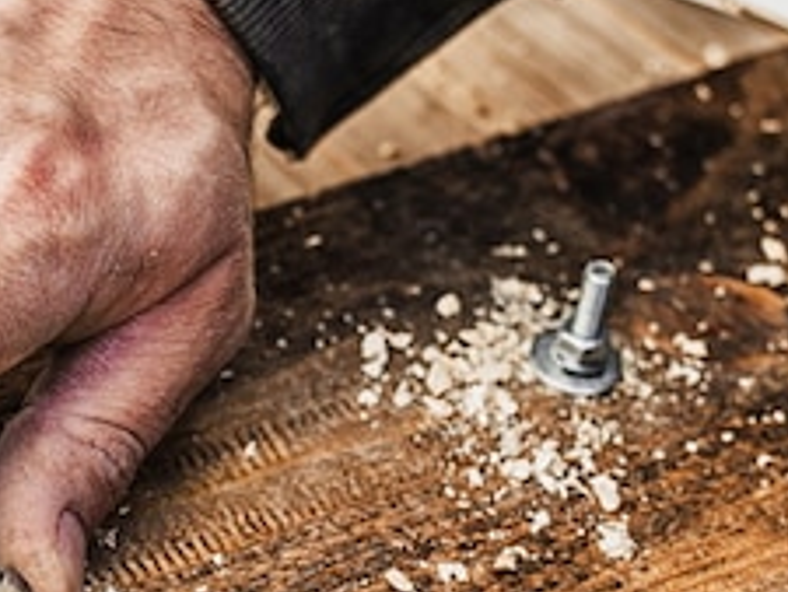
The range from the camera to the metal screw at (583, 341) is 61 centimetres.
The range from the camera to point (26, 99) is 56 centimetres.
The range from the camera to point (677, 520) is 58 centimetres.
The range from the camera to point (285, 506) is 58 centimetres.
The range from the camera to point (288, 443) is 59 centimetres.
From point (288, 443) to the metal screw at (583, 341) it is 7 centimetres.
